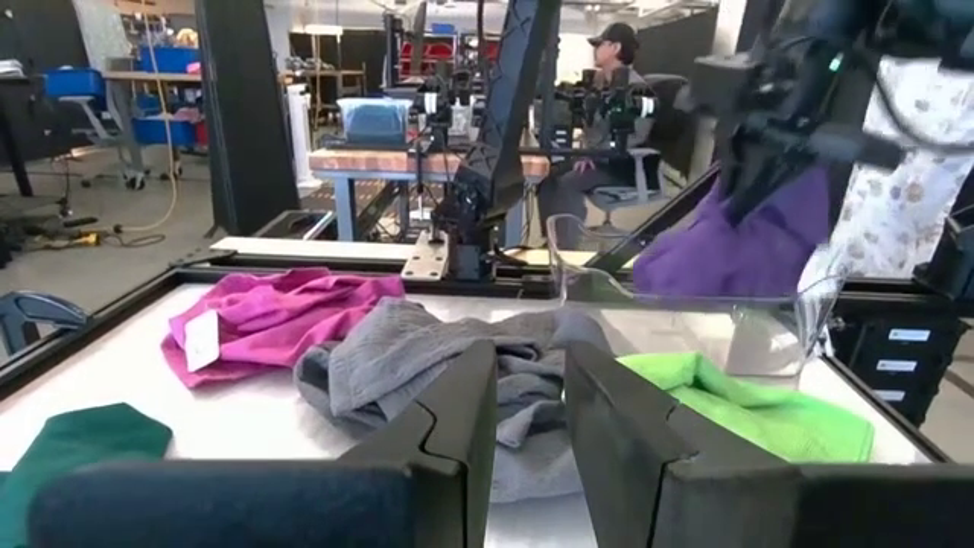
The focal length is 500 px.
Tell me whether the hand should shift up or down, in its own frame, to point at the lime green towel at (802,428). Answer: down
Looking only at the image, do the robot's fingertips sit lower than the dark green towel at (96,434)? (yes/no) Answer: no
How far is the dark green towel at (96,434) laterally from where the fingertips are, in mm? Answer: left by 264 millimeters
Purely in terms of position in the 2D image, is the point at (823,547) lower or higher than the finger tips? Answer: lower
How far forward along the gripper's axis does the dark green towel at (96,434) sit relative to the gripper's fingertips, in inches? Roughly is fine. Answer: roughly 6 inches
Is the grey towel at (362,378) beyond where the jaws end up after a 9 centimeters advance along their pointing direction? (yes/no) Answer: yes
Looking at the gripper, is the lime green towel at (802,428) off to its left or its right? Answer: right
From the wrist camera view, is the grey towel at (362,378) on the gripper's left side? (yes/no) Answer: yes
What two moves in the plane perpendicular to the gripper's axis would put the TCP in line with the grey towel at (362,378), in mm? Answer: left by 104 millimeters, down by 136 millimeters
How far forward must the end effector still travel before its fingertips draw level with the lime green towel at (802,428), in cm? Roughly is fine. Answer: roughly 22 centimeters
